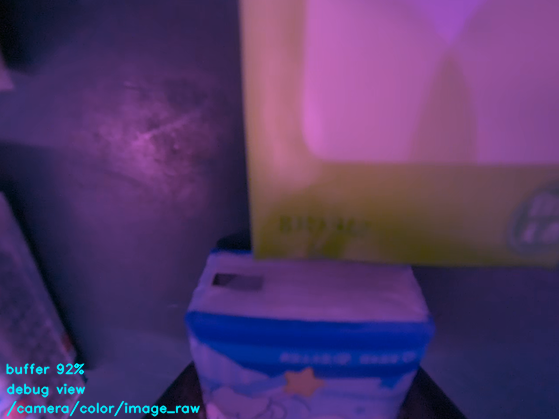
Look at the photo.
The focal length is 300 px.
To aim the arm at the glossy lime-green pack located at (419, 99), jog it 1.3cm to the right and 8.3cm up.
